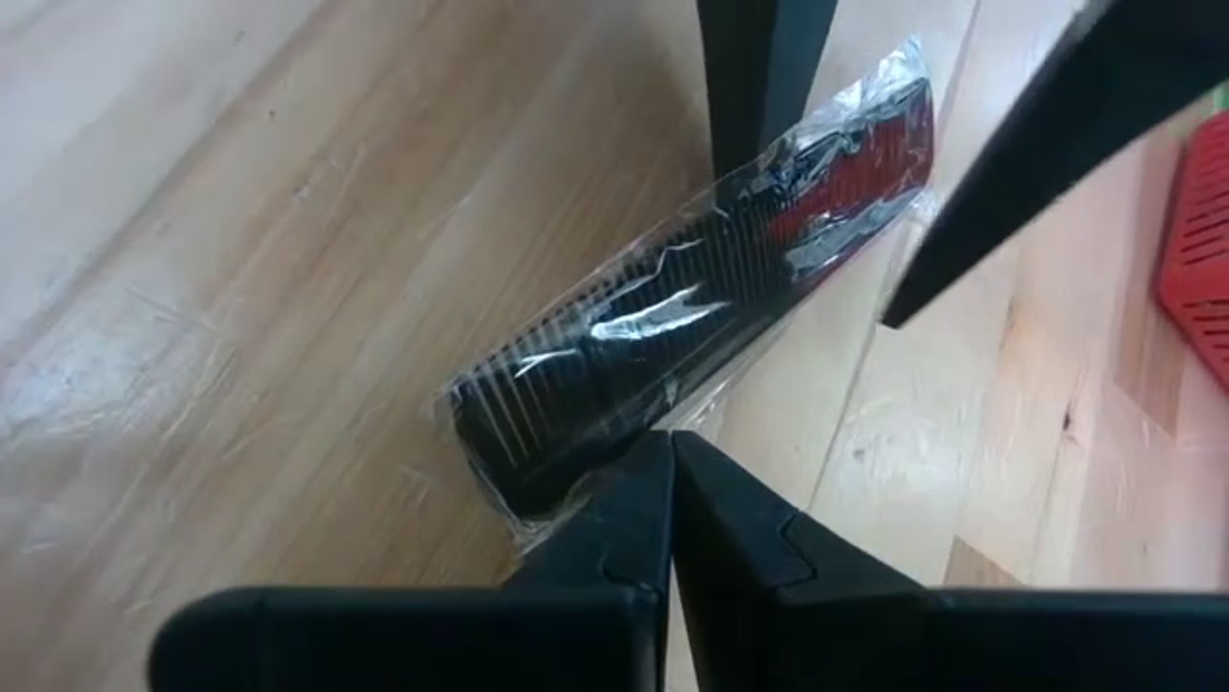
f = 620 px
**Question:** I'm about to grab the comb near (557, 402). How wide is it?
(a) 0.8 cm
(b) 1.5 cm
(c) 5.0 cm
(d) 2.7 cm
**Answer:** d

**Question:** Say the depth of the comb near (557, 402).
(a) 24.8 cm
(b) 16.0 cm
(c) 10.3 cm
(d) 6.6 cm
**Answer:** c

